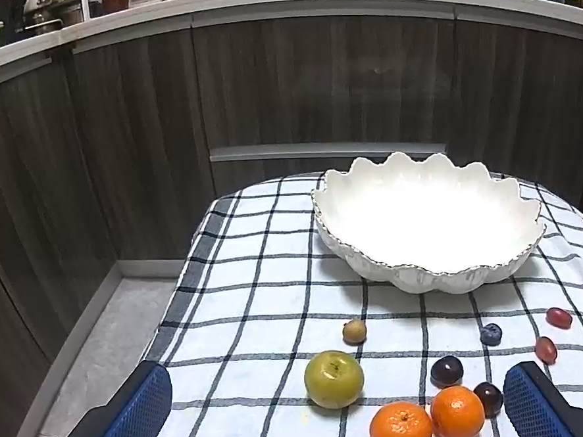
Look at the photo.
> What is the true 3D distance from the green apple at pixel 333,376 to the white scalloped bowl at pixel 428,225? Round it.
About 12 in
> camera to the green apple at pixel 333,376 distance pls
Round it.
About 12 in
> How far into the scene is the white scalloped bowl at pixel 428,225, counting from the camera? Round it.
About 21 in
